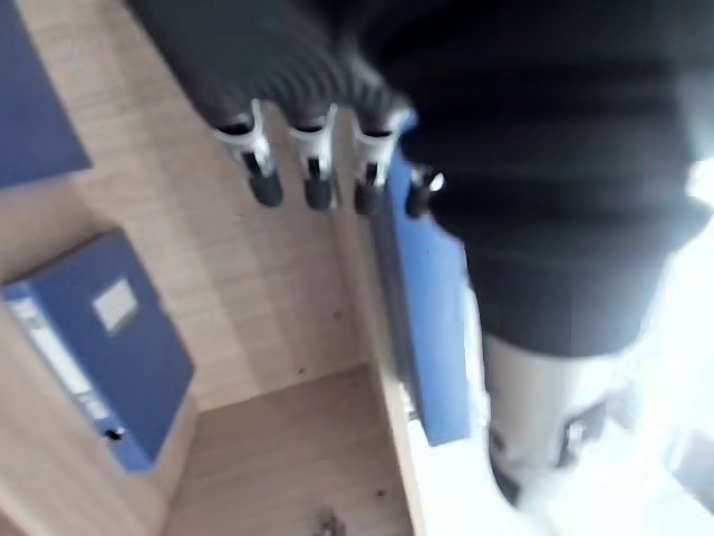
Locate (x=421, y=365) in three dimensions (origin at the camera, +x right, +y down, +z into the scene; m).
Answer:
(0.045, 0.073, 0.271)

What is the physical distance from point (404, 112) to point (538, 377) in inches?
2.77

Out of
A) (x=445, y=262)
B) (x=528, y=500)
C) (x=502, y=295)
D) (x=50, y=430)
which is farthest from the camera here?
(x=50, y=430)

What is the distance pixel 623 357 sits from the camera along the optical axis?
5.7 centimetres

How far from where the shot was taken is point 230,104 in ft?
0.280

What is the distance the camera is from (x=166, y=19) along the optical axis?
0.061 metres

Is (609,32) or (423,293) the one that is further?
(423,293)

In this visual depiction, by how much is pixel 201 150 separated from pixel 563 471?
545mm

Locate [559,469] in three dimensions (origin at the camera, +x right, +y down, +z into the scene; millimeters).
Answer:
(41, 42, 72)

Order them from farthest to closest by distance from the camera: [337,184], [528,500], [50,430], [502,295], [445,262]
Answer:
1. [50,430]
2. [337,184]
3. [445,262]
4. [528,500]
5. [502,295]

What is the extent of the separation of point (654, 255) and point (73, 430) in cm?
52.9

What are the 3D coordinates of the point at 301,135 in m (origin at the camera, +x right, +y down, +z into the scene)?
(-0.024, -0.052, 0.128)

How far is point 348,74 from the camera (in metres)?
0.064

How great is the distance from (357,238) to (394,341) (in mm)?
105

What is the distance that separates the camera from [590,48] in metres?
0.036

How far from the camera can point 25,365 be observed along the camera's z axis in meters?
0.345

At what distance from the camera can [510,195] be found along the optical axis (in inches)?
2.02

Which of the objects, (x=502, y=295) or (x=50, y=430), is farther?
(x=50, y=430)

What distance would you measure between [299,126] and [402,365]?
247 millimetres

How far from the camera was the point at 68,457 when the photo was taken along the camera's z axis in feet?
1.205

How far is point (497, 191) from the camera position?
5.3 centimetres

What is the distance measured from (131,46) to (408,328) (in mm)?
497

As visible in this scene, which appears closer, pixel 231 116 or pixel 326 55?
pixel 326 55
